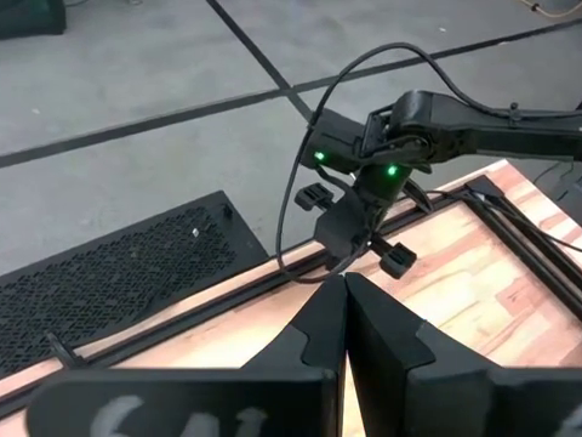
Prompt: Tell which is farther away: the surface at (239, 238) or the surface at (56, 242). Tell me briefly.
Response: The surface at (56, 242), by depth.

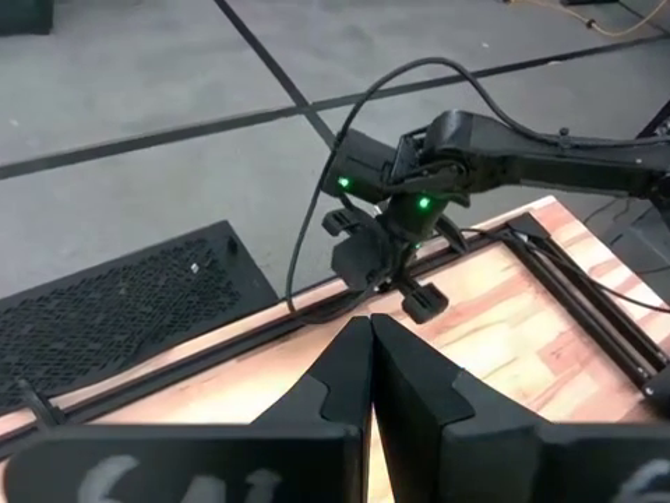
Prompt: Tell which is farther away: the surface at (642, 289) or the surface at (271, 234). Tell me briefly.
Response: The surface at (271, 234), by depth.

